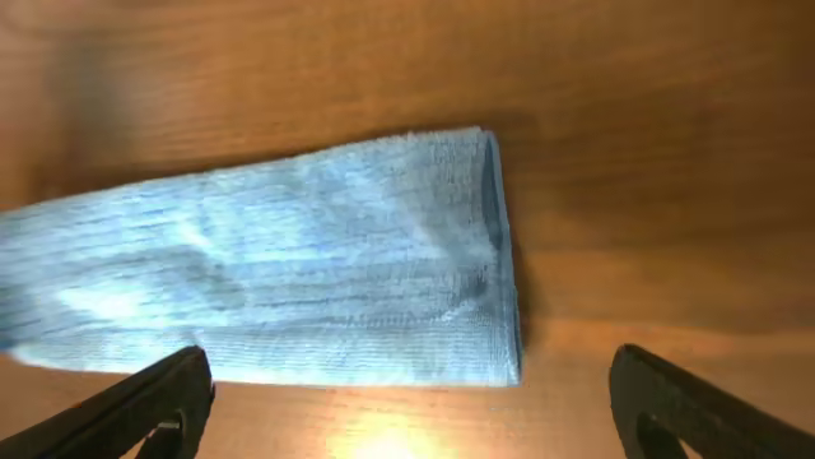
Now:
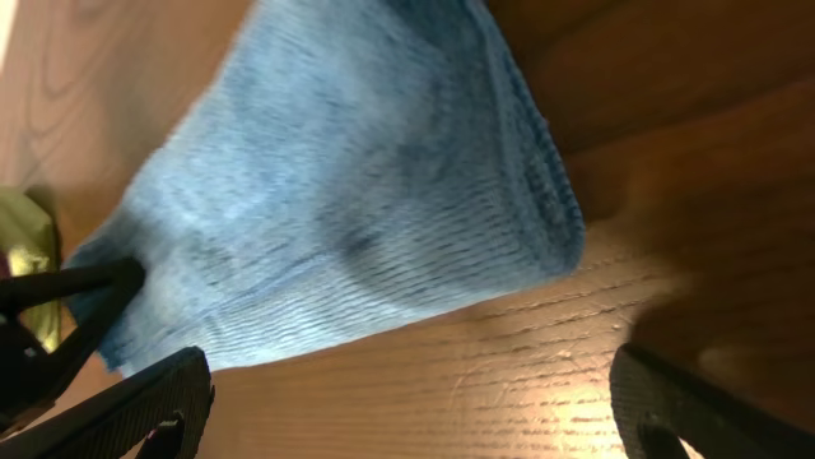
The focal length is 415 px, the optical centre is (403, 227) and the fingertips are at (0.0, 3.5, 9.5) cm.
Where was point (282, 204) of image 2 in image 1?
[318, 271]
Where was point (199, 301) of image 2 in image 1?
[187, 316]
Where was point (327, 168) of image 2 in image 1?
[377, 266]
